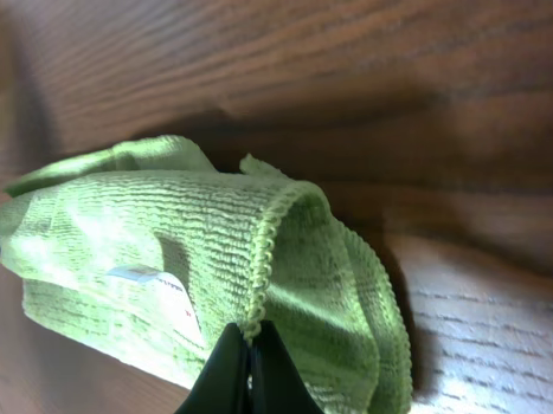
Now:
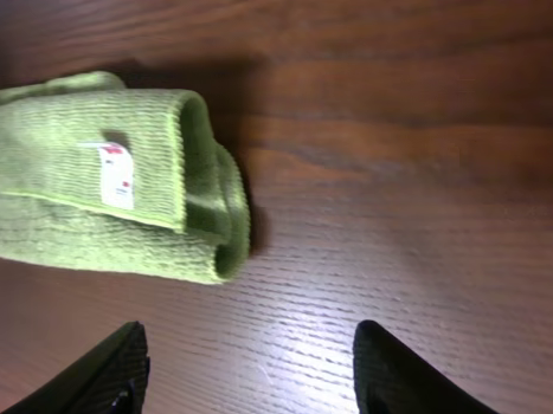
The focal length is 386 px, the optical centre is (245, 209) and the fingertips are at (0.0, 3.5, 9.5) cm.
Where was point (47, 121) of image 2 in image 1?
[102, 208]
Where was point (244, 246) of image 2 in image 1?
[405, 390]
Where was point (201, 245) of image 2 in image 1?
[340, 407]
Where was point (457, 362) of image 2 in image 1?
out of view
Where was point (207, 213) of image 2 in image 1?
[339, 334]
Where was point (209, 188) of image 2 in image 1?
[341, 306]
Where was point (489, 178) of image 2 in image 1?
out of view
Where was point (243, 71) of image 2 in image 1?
[388, 118]
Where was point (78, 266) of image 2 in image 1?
[168, 379]
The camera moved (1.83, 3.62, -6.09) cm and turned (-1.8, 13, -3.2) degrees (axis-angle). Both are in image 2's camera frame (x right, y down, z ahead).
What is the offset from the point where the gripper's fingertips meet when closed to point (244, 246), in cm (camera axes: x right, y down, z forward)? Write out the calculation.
Match in image 1: (405, 390)
Lens distortion: small
With the camera's turn undone = (405, 390) rotated by (1.8, -13, 3.2) degrees = (299, 371)
Parallax in y = 371 - 246 = 125 px
Pixels from centre = 371 - 209 = 162 px
Depth = (focal length * move down - pixels from centre * move ahead) / parallax = (386 * 3.62 - 162 * (-6.09)) / 125 = (1397.32 - (-986.58)) / 125 = 2383.9 / 125 = 19.1 cm
Right of the camera = (x - centre x) * depth / focal length = (244 - 245) * 19.1 / 386 = 0.0 cm
Down from the camera = (y - centre y) * depth / focal length = (246 - 209) * 19.1 / 386 = 1.8 cm
Offset = (right, down, depth) - fingertips = (0.0, 1.8, 19.1) - (0.0, 3.5, 9.5) = (0.0, -1.7, 9.6) cm
Between the fingers? no
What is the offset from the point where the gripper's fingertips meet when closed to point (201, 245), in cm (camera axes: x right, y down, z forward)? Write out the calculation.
Match in image 1: (340, 407)
Lens distortion: small
With the camera's turn undone = (340, 407) rotated by (1.8, -13, 3.2) degrees = (240, 389)
Parallax in y = 389 - 245 = 144 px
Pixels from centre = 389 - 209 = 180 px
Depth = (focal length * move down - pixels from centre * move ahead) / parallax = (386 * 3.62 - 180 * (-6.09)) / 144 = (1397.32 - (-1096.2)) / 144 = 2493.52 / 144 = 17.3 cm
Right of the camera = (x - centre x) * depth / focal length = (201 - 245) * 17.3 / 386 = -2.0 cm
Down from the camera = (y - centre y) * depth / focal length = (245 - 209) * 17.3 / 386 = 1.6 cm
Offset = (right, down, depth) - fingertips = (-2.0, 1.6, 17.3) - (0.0, 3.5, 9.5) = (-2.0, -1.9, 7.8) cm
Between the fingers? no
